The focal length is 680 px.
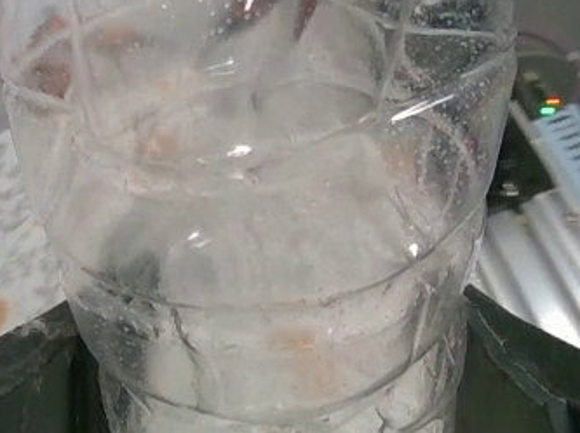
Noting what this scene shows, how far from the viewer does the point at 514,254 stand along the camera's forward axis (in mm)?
509

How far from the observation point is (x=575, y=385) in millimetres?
83

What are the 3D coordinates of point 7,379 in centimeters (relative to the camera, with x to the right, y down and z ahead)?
(-3.3, 1.9, 7.9)

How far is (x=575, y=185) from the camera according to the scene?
20.67 inches

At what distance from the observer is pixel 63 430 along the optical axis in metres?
0.09

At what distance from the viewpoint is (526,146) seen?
553mm

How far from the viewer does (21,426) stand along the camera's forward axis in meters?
0.08

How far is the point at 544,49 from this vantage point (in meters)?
0.61

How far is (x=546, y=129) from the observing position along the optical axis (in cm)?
56.1

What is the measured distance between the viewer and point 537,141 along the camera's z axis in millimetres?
557

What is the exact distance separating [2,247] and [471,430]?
661 millimetres

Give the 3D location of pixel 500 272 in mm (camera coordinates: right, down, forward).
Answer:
(155, 41, 506)

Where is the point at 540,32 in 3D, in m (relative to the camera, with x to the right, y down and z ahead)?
(0.231, -0.170, 0.623)
